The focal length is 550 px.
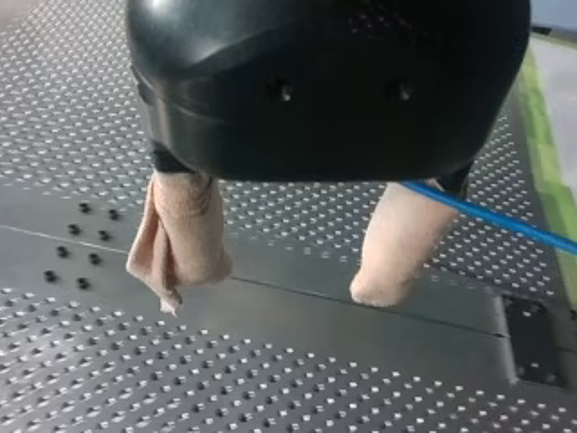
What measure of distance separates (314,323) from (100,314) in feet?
0.653

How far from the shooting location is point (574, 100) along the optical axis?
3.032 ft

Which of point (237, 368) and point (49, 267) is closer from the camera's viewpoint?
point (237, 368)

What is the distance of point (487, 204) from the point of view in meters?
0.692

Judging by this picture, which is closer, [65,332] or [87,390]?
[87,390]

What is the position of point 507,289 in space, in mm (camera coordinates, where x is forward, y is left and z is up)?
(605, -237, -80)

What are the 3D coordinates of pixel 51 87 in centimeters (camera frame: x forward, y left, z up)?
(68.2, 29.7, 16.1)

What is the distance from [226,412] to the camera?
44.9 cm

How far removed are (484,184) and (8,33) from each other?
2.184ft

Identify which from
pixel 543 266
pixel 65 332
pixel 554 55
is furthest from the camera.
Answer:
pixel 554 55

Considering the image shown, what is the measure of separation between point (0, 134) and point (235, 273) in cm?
31.6

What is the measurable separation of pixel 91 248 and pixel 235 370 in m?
0.189

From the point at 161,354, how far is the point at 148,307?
0.158 feet

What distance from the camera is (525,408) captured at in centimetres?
50.9

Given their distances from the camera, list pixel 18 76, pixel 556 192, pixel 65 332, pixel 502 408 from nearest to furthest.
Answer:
pixel 65 332, pixel 502 408, pixel 18 76, pixel 556 192

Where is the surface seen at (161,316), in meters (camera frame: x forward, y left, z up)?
(0.496, 0.117, -0.092)

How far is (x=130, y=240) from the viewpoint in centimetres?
54.7

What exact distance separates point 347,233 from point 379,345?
0.456ft

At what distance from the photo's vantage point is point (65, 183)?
0.581 m

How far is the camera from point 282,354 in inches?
19.49

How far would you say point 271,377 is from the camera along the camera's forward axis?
1.574ft

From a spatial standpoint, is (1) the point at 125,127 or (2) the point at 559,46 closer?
(1) the point at 125,127

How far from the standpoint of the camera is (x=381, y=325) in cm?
53.9
